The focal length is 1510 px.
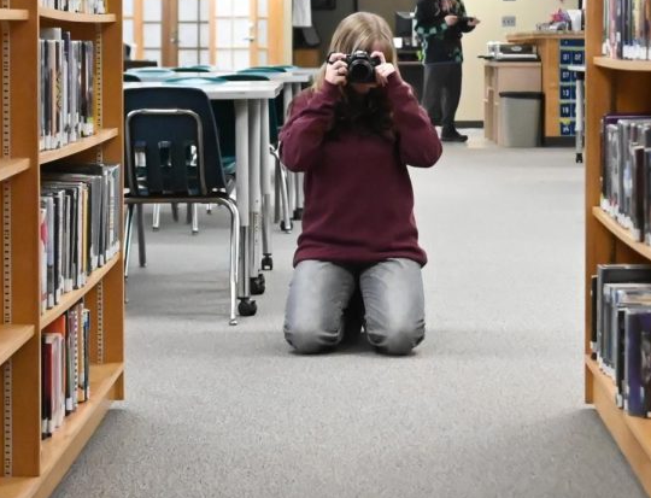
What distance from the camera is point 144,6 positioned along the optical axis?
15.3 m

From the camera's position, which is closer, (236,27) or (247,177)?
(247,177)

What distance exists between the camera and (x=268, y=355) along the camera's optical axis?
428cm

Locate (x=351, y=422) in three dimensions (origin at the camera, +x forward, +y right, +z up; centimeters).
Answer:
(350, 6, -40)

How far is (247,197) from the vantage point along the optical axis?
5.06 m

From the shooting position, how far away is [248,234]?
505cm

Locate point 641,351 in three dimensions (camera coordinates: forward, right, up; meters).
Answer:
(3.08, 0.65, -0.21)

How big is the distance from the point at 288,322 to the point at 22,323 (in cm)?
160

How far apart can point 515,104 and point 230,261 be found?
806cm

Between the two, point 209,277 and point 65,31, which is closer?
point 65,31

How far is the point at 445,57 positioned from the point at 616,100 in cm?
870

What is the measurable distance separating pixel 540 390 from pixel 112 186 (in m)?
1.19

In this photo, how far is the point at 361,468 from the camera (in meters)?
3.13

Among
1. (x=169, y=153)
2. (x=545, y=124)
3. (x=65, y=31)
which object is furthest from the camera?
(x=545, y=124)

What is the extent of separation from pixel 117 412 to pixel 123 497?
0.68 m

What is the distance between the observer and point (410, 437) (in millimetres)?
3370

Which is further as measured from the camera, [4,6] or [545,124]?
[545,124]

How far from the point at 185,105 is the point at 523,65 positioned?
320 inches

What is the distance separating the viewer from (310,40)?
1589 cm

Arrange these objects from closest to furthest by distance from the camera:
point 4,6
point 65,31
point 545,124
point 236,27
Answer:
1. point 4,6
2. point 65,31
3. point 545,124
4. point 236,27

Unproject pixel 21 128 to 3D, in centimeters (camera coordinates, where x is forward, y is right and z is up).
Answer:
(274, -55, 22)

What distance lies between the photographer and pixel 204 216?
7534 mm

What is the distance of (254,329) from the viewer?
4655 mm
